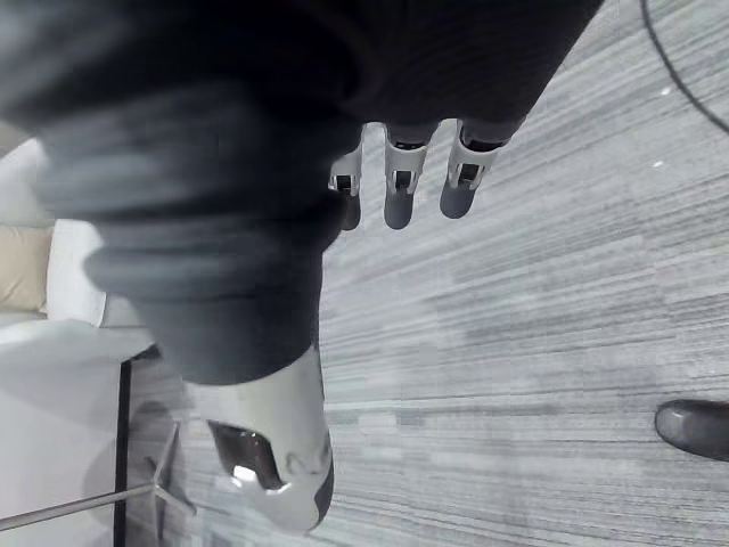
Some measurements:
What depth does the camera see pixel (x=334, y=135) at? Pixel (x=334, y=135) sits about 5.7 centimeters away.
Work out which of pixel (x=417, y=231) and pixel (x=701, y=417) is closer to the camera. It looks like pixel (x=701, y=417) is nearer.
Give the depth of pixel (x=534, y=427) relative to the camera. Its depth is about 56.4 centimeters.
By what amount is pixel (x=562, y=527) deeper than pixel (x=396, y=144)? Looks like 38.9 centimeters.
